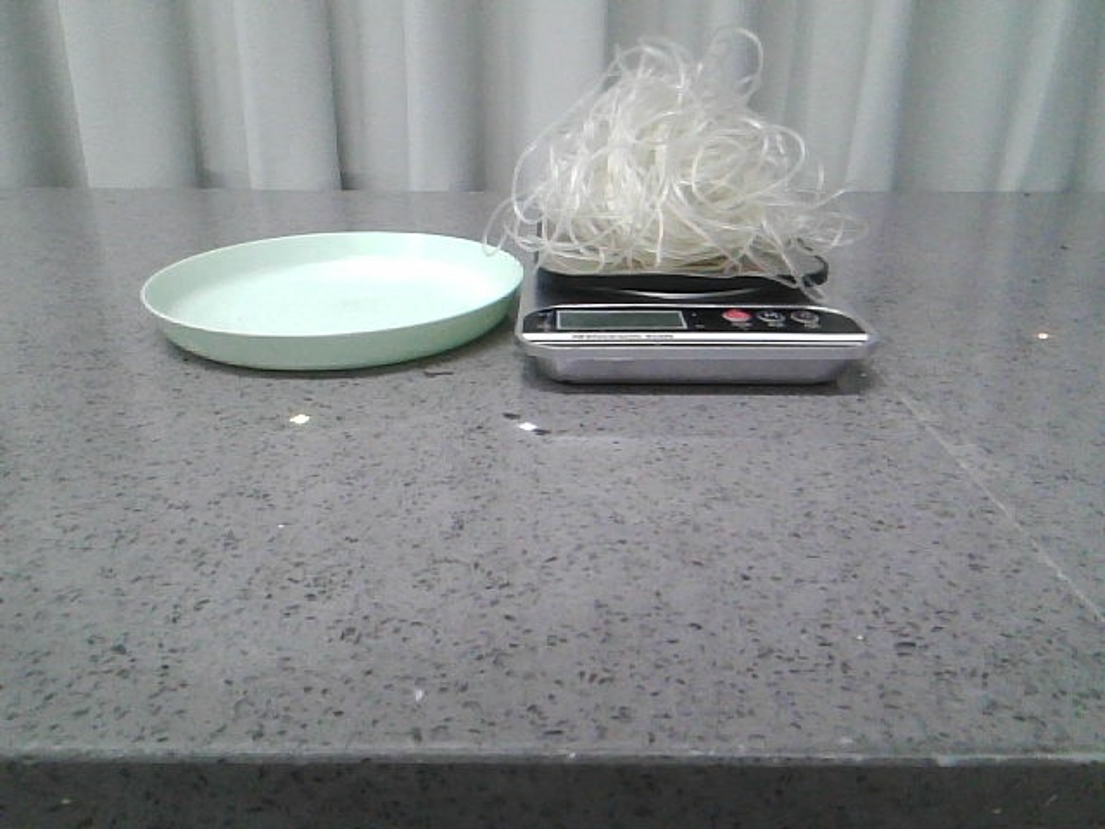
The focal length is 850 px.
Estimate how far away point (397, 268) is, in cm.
51.0
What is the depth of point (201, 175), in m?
0.816
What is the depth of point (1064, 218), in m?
0.830
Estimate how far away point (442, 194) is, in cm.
76.6
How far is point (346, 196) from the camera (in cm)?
81.9
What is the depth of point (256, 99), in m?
0.737
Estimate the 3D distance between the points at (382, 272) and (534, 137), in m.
0.324
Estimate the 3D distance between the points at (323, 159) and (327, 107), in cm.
4.4
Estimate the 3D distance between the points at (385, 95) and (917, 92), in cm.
49.8
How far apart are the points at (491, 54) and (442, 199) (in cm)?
14.9
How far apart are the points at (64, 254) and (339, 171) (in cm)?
29.0
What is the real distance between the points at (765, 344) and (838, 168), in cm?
53.9
